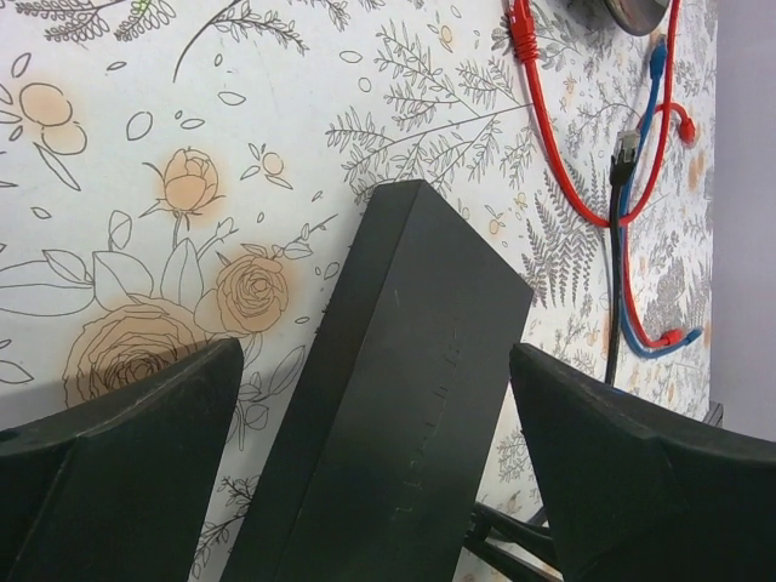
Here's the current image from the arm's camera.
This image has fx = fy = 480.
Operator: How far is the black switch box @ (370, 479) from the end effector fingertips?
(a) 0.023 metres
(b) 0.095 metres
(c) 0.046 metres
Robot: c
